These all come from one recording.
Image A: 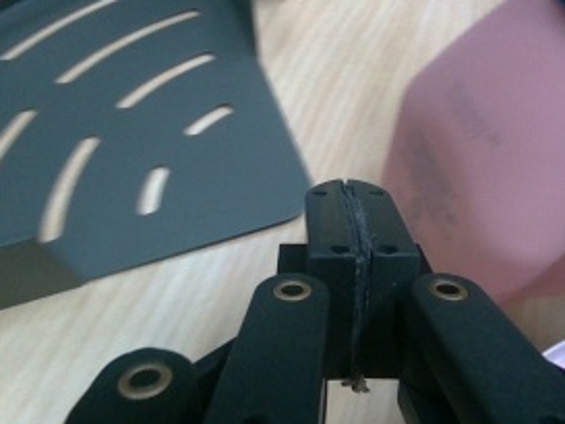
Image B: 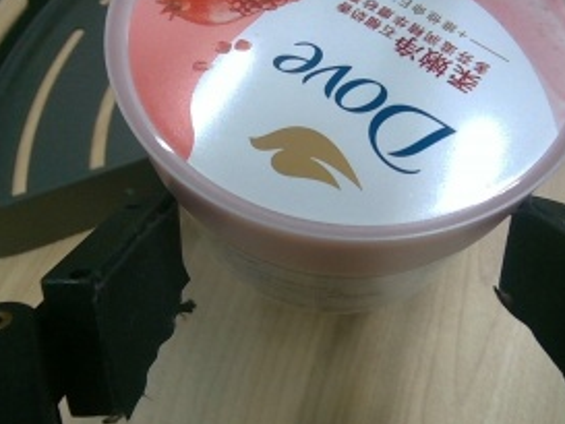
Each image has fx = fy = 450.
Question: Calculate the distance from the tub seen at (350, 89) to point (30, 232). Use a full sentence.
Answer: The segment joining the tub seen at (350, 89) and point (30, 232) has a length of 180 millimeters.

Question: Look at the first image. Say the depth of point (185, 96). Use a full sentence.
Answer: Relative to the camera, point (185, 96) sits at a depth of 228 millimeters.

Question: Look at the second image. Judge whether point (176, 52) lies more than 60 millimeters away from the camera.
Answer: yep

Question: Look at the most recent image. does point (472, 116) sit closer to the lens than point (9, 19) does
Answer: yep

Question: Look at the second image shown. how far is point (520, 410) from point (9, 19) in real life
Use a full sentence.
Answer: A straight line from point (9, 19) to point (520, 410) would be 327 millimeters long.

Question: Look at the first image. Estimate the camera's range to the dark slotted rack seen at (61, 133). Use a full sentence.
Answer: Looking through the camera, the dark slotted rack seen at (61, 133) is about 218 millimeters away.

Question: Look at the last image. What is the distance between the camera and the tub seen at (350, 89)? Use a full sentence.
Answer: Looking through the camera, the tub seen at (350, 89) is about 72 millimeters away.

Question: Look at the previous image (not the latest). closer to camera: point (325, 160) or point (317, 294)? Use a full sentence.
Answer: Between point (317, 294) and point (325, 160), the nearer to the camera turns out to be point (317, 294).

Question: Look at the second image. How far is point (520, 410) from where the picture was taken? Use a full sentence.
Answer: Point (520, 410) lies at roughly 166 millimeters from the camera.

